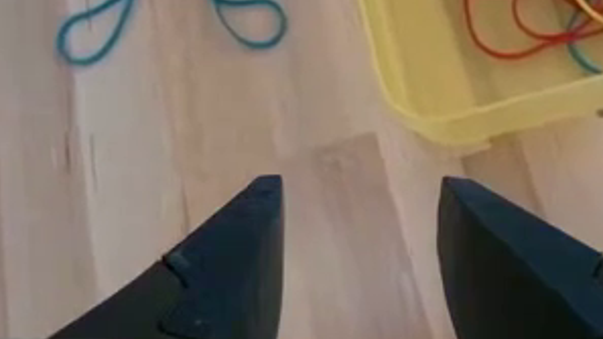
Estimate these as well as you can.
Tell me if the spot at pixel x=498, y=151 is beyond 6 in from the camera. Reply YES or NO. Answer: YES.
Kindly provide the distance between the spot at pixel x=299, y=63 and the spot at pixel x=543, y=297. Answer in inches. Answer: My estimate is 9.1 in.
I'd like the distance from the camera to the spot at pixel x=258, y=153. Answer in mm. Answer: Roughly 290 mm from the viewpoint.
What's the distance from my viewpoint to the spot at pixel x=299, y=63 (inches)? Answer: Roughly 11.6 in from the viewpoint.
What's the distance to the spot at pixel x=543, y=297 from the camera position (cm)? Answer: Maybe 7.2 cm.
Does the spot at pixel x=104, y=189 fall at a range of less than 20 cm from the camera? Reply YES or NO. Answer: NO.
